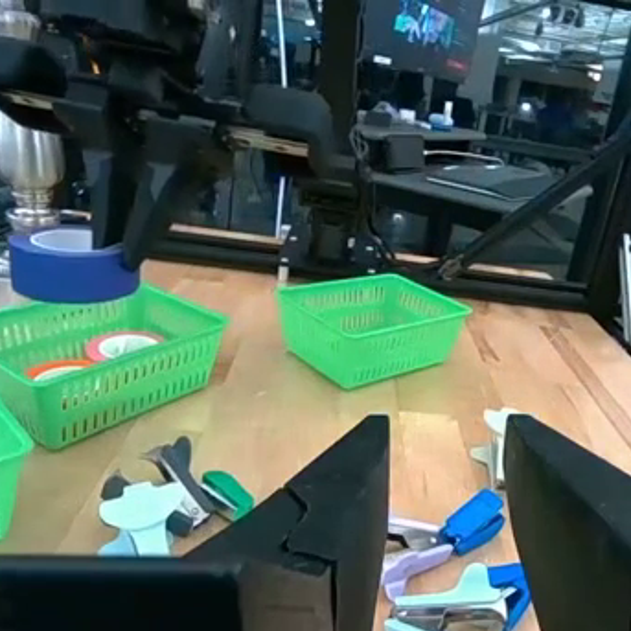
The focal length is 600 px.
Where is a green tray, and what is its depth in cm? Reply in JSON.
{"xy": [350, 339], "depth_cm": 47.8}
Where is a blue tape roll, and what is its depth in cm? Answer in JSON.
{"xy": [67, 273], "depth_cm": 28.8}
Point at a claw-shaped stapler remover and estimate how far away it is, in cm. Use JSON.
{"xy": [431, 543], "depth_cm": 33.1}
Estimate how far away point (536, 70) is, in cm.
337.7
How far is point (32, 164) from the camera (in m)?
0.55
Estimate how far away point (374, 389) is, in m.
0.51
